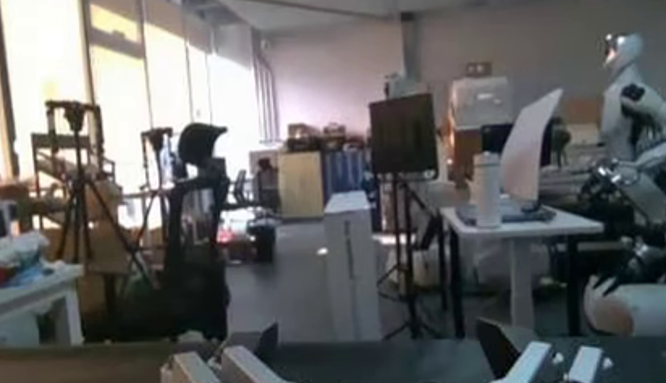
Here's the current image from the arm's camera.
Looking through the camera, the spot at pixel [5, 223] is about 2.91 m away.
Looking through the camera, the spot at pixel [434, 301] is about 3.45 m away.
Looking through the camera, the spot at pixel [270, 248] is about 5.69 m away.
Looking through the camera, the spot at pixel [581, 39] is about 7.78 m away.
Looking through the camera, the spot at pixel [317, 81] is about 8.46 m away.
